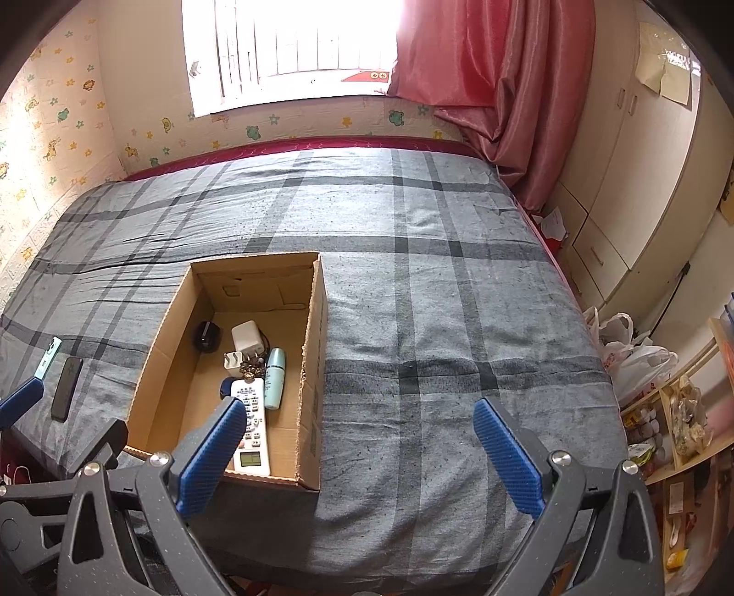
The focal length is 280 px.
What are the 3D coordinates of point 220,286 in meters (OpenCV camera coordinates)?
(-0.230, -0.052, 0.416)

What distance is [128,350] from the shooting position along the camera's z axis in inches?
15.87

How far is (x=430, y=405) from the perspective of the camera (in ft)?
1.159

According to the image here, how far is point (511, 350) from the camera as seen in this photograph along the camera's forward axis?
1.316ft

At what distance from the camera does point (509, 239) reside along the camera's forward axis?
1.885 ft

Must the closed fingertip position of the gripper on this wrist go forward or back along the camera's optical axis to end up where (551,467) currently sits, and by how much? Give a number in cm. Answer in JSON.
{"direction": "back", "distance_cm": 6.6}

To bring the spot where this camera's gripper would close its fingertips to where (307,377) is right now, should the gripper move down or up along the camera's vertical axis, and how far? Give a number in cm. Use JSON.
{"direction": "down", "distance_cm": 2.3}

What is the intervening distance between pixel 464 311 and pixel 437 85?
1.038 meters

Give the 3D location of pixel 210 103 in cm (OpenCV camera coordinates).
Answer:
(-82.2, -116.3, 103.3)

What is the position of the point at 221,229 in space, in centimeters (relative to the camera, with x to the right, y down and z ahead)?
(-35.4, -22.3, 62.5)

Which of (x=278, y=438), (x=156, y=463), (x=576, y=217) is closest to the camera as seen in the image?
(x=156, y=463)

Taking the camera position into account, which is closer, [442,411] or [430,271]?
[442,411]

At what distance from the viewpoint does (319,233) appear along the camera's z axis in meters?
0.592

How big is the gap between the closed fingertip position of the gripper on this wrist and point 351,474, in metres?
0.225

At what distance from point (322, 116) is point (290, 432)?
130.7cm

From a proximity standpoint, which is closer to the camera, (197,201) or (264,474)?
(264,474)

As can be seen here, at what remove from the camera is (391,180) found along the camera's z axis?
739 millimetres

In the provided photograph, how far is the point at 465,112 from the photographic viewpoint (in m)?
0.943

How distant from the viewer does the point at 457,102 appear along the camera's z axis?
0.901m

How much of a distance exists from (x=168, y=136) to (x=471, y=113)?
1.556 meters

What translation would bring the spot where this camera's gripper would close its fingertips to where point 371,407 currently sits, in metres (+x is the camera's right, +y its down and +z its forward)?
(0.010, 0.080, 0.227)

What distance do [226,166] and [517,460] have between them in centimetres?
112.5

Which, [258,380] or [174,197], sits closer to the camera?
[258,380]

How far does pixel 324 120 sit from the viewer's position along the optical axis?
42.43 inches

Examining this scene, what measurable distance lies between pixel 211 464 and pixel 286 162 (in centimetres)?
96.2

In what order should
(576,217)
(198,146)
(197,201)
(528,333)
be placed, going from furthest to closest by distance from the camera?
(198,146), (576,217), (197,201), (528,333)

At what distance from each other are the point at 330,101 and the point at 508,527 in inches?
58.47
